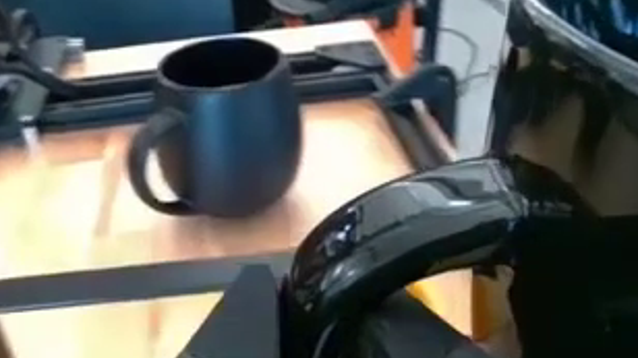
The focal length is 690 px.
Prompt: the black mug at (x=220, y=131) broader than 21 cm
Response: no

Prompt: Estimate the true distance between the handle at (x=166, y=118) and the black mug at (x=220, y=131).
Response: about 3.5 cm

